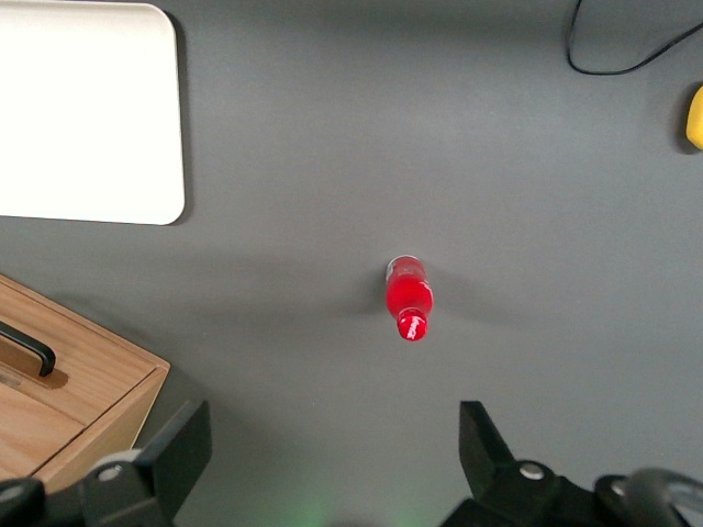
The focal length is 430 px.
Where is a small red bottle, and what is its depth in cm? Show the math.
Location: (409, 293)
Endpoints: (386, 298), (432, 298)
Span in pixels = 432 - 386 = 46 px
Real span: about 5.0 cm
Distance = focal length * real span / span in pixels = 430 * 5.0 / 46 = 46.7 cm
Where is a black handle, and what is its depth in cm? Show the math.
Location: (15, 335)
Endpoints: (8, 325), (52, 370)
Span in pixels = sqrt((52 - 8)^2 + (370 - 325)^2) = 63 px
Real span: about 7.4 cm
Distance = focal length * real span / span in pixels = 430 * 7.4 / 63 = 50.5 cm
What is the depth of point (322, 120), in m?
0.54
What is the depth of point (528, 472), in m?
0.09
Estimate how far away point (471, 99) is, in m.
0.52
